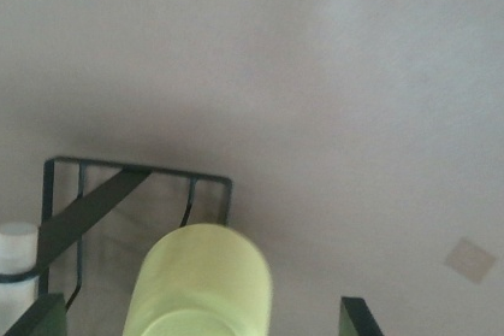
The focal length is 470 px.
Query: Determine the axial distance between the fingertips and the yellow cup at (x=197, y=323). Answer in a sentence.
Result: Along the gripper's pointing direction, the yellow cup at (x=197, y=323) lies ahead of the fingertips by 22 millimetres.
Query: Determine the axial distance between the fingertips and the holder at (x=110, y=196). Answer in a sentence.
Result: Along the gripper's pointing direction, the holder at (x=110, y=196) lies ahead of the fingertips by 119 millimetres.
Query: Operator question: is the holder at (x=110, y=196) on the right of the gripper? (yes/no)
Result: No
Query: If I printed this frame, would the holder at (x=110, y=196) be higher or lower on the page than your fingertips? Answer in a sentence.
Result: In the frame, the holder at (x=110, y=196) appears higher than the fingertips.
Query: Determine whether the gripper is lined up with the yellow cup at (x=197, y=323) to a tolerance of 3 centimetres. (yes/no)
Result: Yes
